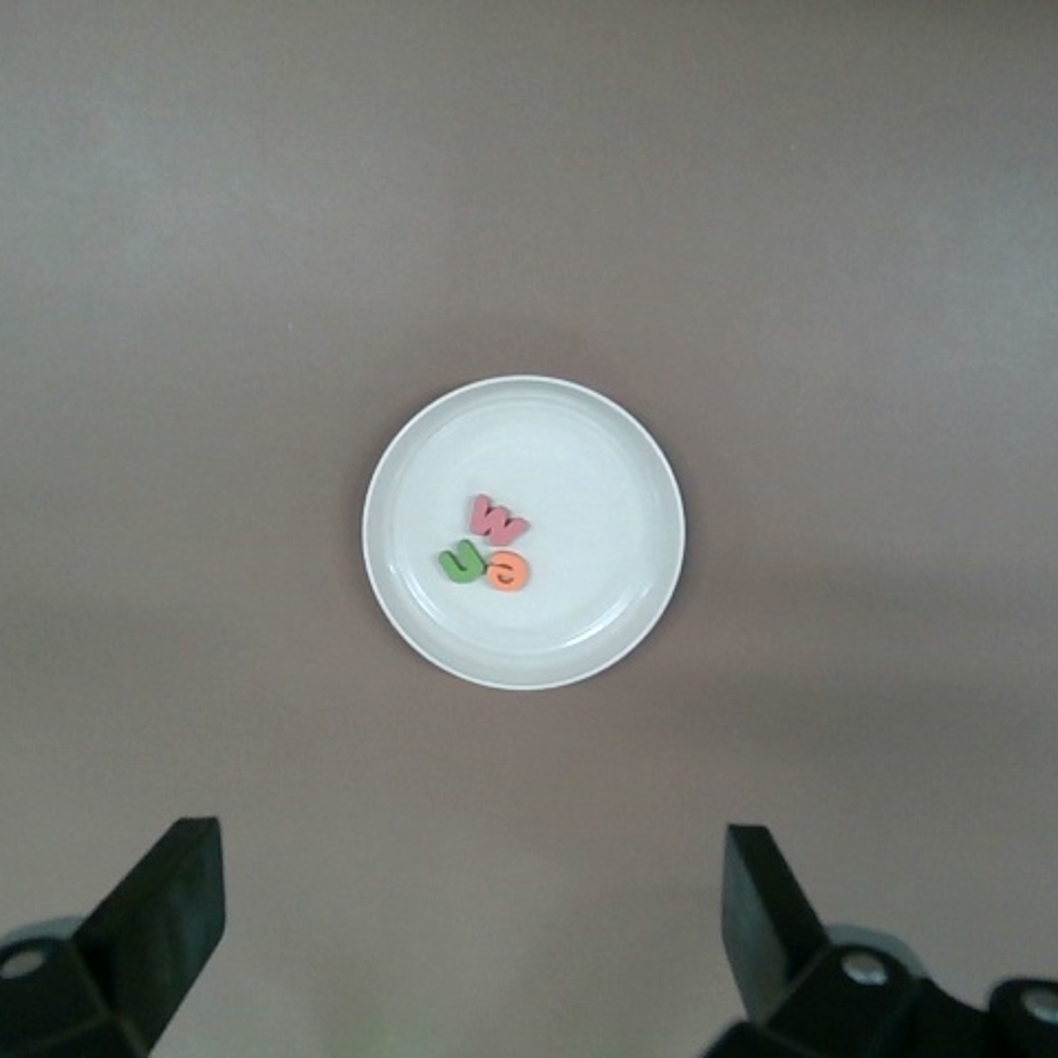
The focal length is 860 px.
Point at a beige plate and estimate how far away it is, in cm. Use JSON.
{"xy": [594, 474], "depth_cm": 53.7}
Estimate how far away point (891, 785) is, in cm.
58.2
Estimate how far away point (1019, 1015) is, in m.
0.095
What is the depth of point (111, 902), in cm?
12.1
